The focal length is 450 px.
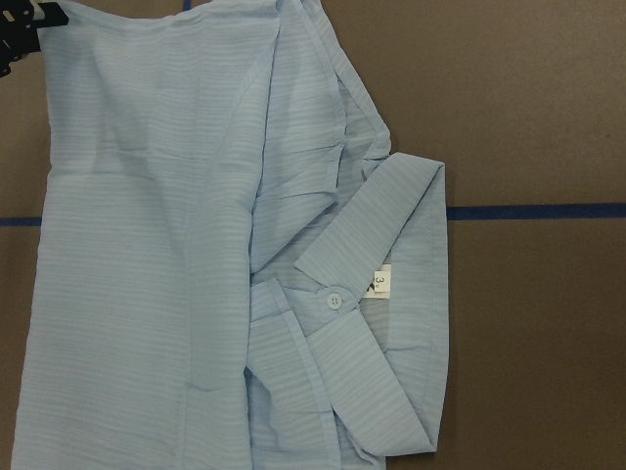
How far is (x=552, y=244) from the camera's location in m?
0.303

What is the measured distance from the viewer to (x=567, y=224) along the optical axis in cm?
30.1

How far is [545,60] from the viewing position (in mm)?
325

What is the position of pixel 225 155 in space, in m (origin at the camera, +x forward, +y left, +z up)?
(0.409, 0.080, 0.071)

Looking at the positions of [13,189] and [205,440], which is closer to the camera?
[205,440]

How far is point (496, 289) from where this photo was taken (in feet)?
1.018

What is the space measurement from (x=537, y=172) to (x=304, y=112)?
19.0 centimetres

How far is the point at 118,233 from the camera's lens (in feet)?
1.426

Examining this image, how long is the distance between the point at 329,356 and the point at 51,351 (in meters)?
0.282

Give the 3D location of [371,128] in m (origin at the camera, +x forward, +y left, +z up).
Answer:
(0.364, -0.046, 0.084)

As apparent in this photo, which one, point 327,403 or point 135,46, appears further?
point 135,46

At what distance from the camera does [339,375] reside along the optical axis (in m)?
0.336

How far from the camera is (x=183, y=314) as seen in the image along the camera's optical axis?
39.3 cm

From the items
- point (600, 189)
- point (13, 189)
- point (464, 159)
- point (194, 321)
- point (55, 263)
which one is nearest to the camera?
point (600, 189)

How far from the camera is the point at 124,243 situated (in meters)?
0.431

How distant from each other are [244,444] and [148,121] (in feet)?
1.022

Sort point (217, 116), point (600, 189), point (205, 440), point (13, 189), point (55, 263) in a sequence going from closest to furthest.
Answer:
point (600, 189) < point (205, 440) < point (217, 116) < point (55, 263) < point (13, 189)

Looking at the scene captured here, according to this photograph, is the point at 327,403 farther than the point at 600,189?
Yes

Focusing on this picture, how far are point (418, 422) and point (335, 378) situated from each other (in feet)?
0.213

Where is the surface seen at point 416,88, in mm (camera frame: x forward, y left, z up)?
(358, -81, 115)

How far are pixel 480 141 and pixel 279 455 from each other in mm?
277

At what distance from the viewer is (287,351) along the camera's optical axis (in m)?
0.354

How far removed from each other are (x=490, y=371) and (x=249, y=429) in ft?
0.608
